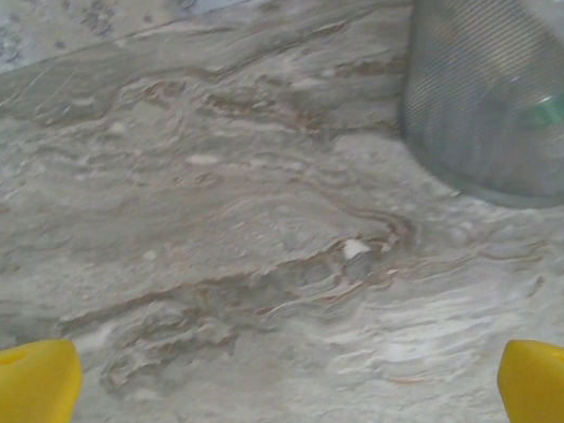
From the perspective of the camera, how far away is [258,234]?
0.378 metres

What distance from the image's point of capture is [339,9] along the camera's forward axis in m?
0.564

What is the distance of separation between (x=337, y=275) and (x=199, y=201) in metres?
0.148

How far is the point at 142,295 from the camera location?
0.351 m

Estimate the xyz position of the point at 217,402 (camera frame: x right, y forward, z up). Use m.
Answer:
(-0.047, 0.303, -0.137)

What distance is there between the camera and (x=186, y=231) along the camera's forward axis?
15.09 inches

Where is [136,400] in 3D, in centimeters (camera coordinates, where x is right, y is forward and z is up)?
(-10.6, 30.6, -13.8)

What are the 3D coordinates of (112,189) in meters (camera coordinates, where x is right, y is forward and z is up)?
(-0.168, 0.414, 0.022)

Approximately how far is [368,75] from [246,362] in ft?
1.132

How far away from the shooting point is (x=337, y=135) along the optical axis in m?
0.438

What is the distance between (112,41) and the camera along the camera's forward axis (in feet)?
1.806

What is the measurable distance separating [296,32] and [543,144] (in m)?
0.339

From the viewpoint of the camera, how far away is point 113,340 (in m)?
0.331

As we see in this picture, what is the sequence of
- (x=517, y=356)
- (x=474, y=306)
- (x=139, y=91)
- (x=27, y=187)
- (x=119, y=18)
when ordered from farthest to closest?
1. (x=119, y=18)
2. (x=139, y=91)
3. (x=27, y=187)
4. (x=474, y=306)
5. (x=517, y=356)

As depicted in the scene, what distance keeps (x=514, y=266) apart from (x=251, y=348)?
226mm

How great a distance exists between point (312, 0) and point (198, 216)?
372 millimetres

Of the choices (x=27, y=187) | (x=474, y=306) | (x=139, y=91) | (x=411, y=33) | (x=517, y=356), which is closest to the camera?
(x=517, y=356)

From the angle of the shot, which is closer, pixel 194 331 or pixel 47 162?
pixel 194 331

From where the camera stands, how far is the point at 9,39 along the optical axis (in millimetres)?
501

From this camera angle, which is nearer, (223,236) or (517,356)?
(517,356)

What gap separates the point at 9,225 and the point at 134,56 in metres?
0.260

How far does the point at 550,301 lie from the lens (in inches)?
12.99

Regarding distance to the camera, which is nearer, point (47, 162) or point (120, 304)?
point (120, 304)
